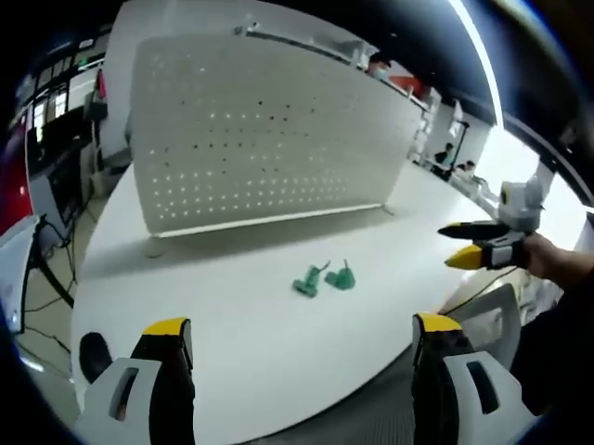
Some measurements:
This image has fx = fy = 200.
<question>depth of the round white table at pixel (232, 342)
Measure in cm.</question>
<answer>From the viewpoint of this photo, the round white table at pixel (232, 342) is 22.3 cm away.</answer>
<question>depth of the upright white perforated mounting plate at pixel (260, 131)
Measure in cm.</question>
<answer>From the viewpoint of this photo, the upright white perforated mounting plate at pixel (260, 131) is 30.9 cm away.</answer>
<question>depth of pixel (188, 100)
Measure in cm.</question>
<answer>From the viewpoint of this photo, pixel (188, 100) is 21.5 cm away.</answer>
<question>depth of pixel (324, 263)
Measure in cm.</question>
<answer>From the viewpoint of this photo, pixel (324, 263) is 38.1 cm away.</answer>
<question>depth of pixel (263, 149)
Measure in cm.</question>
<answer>From the viewpoint of this photo, pixel (263, 149) is 33.4 cm away.</answer>
